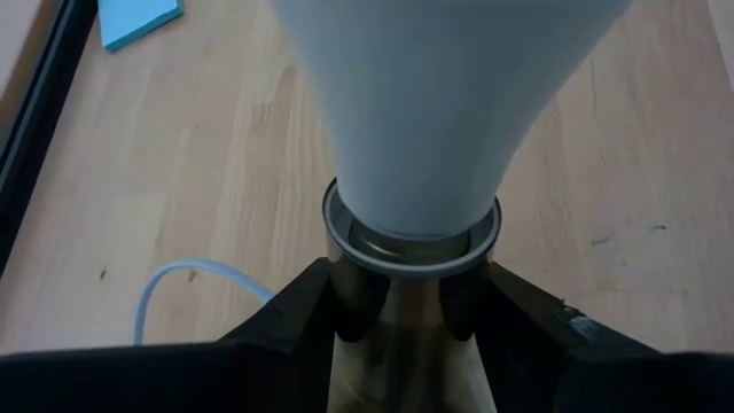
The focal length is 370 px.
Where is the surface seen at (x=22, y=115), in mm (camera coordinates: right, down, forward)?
(-278, -75, 295)

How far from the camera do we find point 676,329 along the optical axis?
168 millimetres

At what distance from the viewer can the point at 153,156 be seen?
26.8 cm

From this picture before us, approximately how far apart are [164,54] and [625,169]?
0.34 m

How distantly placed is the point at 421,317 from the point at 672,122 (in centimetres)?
20.6

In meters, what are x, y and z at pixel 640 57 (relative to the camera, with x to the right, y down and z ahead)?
(0.155, -0.087, 0.211)

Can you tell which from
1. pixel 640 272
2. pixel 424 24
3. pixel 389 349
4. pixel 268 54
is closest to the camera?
pixel 424 24

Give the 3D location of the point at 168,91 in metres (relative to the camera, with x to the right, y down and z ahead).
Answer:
(-0.156, -0.091, 0.285)

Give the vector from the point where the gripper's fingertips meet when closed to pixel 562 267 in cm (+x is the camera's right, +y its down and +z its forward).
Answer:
(8.7, 1.0, 7.7)

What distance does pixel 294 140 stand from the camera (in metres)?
0.25

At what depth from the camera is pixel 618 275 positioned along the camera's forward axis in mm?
180

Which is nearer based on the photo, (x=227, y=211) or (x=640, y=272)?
(x=640, y=272)

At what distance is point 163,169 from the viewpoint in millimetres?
263

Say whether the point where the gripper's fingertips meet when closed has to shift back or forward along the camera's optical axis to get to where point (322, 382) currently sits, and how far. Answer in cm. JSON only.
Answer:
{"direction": "back", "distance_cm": 2.9}

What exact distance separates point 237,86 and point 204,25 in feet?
0.24

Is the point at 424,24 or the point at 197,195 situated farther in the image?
the point at 197,195

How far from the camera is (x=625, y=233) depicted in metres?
0.18

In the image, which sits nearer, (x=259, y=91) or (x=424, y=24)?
(x=424, y=24)

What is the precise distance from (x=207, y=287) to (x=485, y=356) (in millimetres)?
187

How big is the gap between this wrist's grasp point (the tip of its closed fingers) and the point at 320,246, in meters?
0.12

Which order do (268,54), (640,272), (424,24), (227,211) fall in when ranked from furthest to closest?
(268,54), (227,211), (640,272), (424,24)

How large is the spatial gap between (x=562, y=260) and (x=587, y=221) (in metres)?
0.03

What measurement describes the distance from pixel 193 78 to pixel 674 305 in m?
0.33

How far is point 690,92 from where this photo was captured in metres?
0.20

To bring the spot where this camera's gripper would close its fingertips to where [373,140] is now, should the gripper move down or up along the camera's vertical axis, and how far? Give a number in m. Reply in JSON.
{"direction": "up", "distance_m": 0.029}

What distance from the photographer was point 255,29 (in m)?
0.28

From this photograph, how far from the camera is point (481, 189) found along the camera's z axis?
63 millimetres
